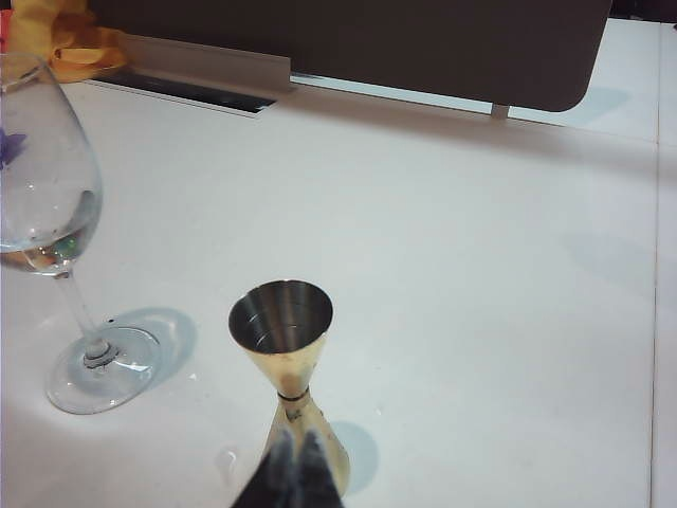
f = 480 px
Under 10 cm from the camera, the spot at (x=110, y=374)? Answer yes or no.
No
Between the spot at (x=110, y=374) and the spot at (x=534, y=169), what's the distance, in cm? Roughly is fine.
~48 cm
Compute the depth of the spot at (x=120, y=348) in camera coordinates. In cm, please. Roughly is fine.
~34 cm
